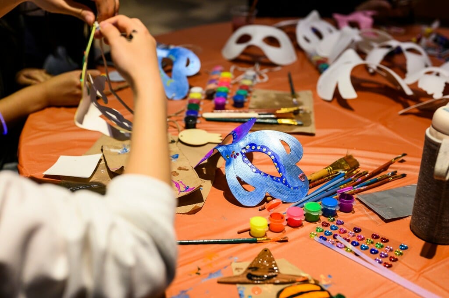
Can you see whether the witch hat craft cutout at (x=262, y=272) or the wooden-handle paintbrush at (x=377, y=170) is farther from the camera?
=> The wooden-handle paintbrush
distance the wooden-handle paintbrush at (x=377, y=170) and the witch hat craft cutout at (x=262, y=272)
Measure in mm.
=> 327mm
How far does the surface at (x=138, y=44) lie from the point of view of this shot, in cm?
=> 85cm
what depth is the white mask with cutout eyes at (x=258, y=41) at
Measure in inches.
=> 65in
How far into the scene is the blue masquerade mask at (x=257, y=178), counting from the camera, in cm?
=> 106cm
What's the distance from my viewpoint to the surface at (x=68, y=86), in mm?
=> 1336mm
